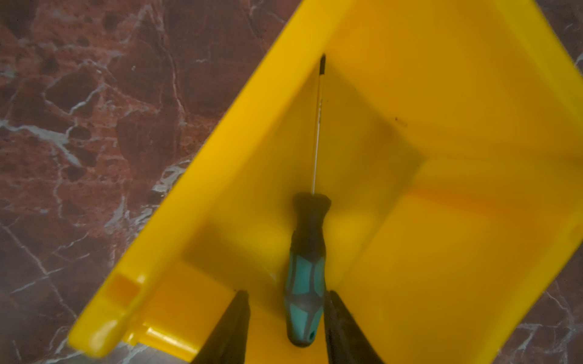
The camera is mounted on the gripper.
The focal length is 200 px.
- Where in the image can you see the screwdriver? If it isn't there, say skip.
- <305, 283>
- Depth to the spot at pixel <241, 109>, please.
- 6.3 cm, roughly.
